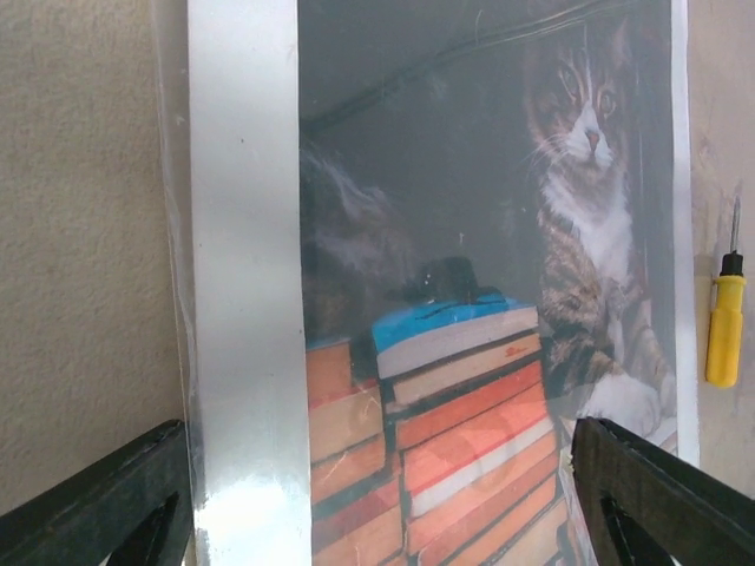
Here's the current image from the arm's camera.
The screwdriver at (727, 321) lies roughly 14 inches from the fingertips.
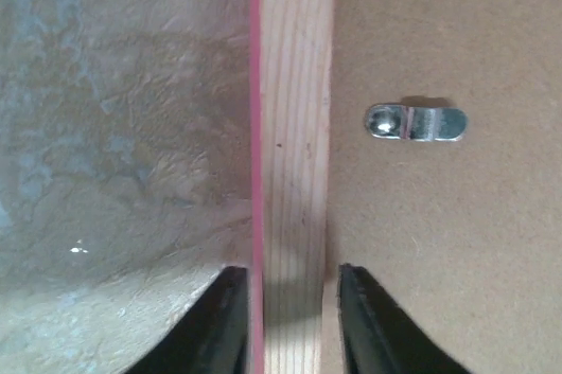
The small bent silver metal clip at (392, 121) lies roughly 2 inches from the fingertips.
